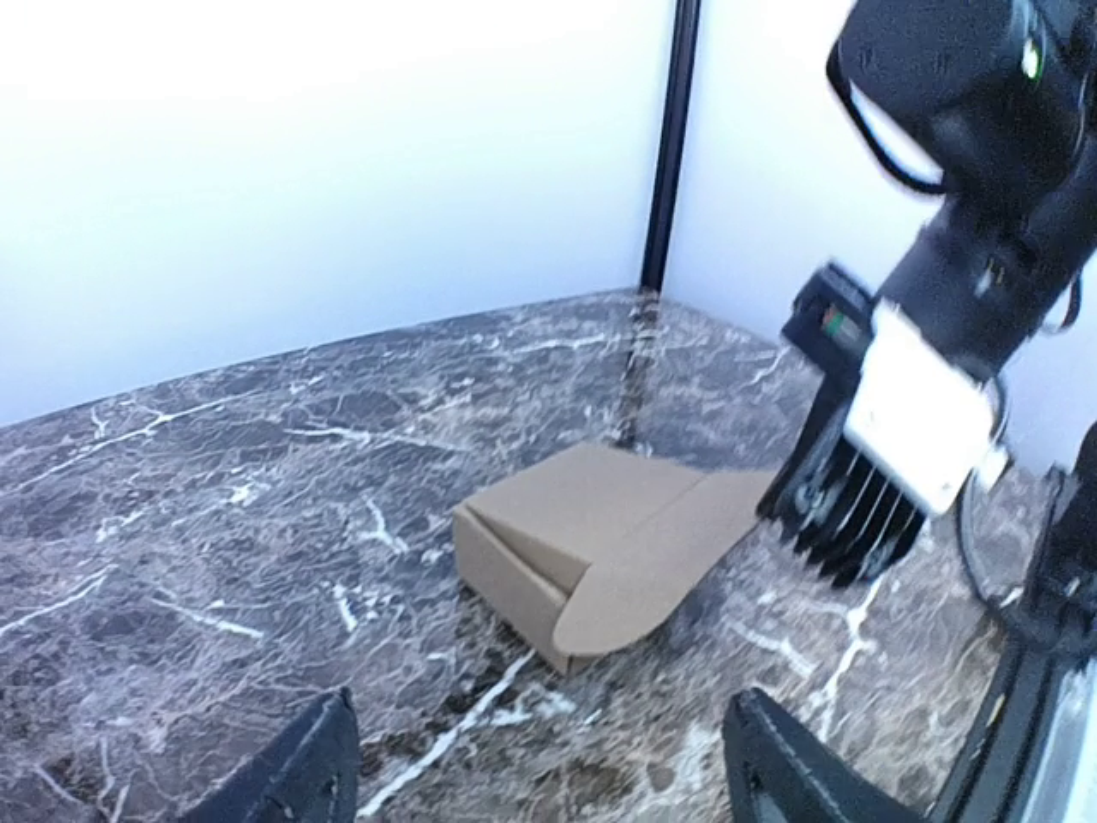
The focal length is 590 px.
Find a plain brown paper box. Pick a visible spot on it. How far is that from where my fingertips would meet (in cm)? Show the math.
Where the fingertips would meet: pixel (548, 725), depth ≈ 9.2 cm
Plain brown paper box: pixel (592, 540), depth ≈ 27.5 cm
Ahead = object depth - fingertip depth = 27.5 - 9.2 = 18.3 cm
Right of the fingertips ≈ 2.5 cm
Down from the fingertips ≈ 0.6 cm
Distance = √(ahead² + right² + down²) = √(18.3² + 2.5² + 0.6²) = 18.5 cm
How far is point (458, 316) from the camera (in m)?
0.765
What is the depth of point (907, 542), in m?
0.123
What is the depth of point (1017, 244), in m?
0.141
